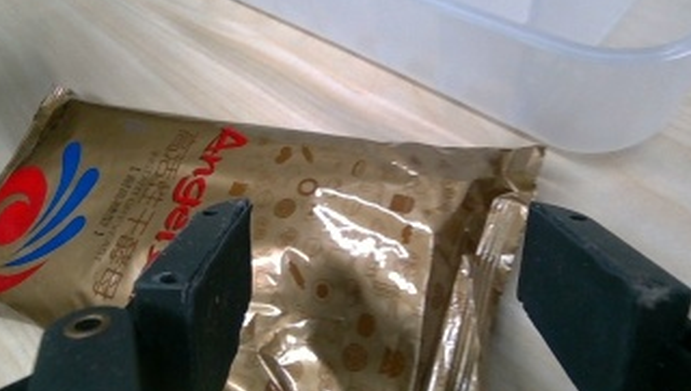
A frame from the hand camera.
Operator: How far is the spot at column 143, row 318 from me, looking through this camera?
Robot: 6.2 cm from the camera.
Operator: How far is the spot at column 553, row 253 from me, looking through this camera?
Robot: 8.6 cm from the camera.
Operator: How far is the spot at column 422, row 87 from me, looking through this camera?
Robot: 16.9 cm from the camera.
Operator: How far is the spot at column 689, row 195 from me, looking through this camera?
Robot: 12.9 cm from the camera.
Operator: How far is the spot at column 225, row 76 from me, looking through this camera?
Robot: 19.8 cm from the camera.
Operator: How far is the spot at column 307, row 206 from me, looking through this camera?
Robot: 13.5 cm from the camera.
